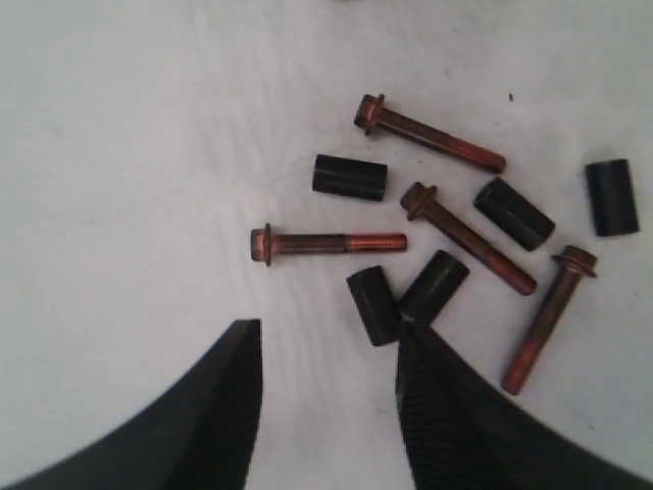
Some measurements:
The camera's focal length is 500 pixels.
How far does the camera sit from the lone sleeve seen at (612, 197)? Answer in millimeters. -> 240 mm.
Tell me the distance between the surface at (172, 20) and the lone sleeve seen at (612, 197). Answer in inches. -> About 9.1 in apart.
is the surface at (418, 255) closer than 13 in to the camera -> yes
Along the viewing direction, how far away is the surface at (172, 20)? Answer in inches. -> Maybe 10.1 in.
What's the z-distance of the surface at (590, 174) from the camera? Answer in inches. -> The surface at (590, 174) sits about 9.8 in away.
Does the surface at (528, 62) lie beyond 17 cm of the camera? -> yes
